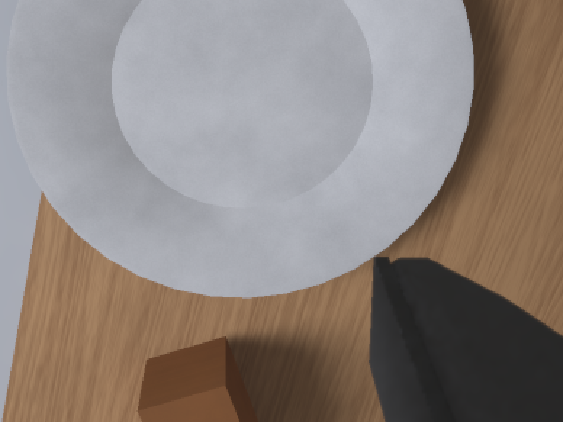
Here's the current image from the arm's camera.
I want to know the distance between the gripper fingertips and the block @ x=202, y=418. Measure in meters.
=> About 0.340 m.
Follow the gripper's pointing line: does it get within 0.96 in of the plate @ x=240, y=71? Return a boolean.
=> False
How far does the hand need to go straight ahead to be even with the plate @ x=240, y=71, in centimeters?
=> About 29.8 cm.
